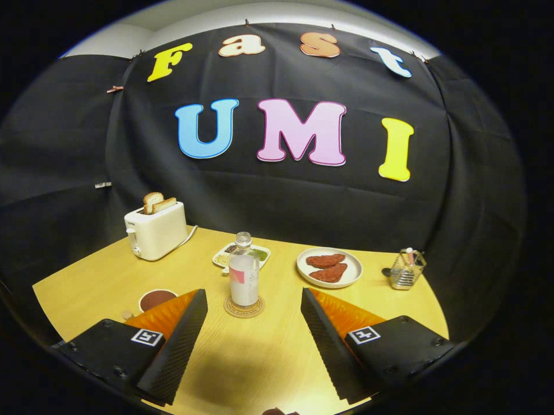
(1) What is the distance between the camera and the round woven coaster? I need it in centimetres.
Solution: 33.0
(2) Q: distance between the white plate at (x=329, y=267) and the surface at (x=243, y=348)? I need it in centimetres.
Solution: 34.4
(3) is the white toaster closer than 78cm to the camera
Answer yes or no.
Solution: Yes
